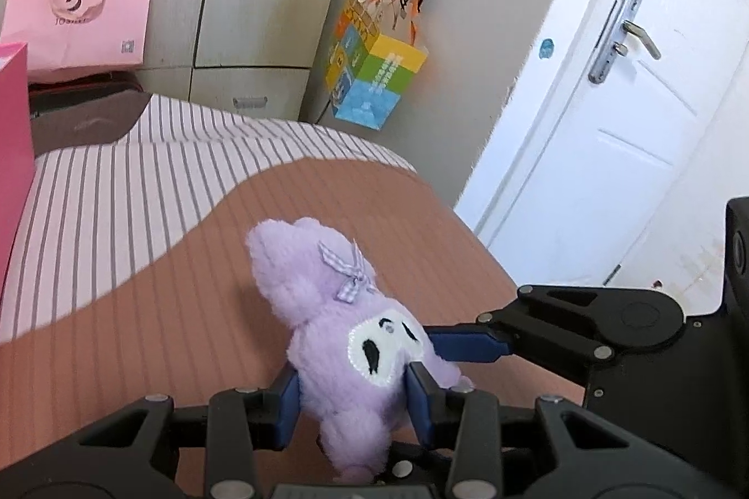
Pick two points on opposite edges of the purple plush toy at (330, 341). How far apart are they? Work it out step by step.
Physical size ≈ 9.0 cm
Opposite edges: (247, 240), (400, 426)
Size in pixels = sqrt((400 - 247)^2 + (426 - 240)^2) = 241 px
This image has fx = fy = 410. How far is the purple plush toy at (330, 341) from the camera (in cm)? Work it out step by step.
Depth = focal length * physical size / size in pixels = 410 * 9.0 / 241 = 15.3 cm
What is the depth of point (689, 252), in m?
1.055
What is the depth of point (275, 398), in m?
0.110
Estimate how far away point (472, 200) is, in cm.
72.6
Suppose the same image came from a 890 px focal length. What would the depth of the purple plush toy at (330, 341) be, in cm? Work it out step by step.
Depth = focal length * physical size / size in pixels = 890 * 9.0 / 241 = 33.2 cm
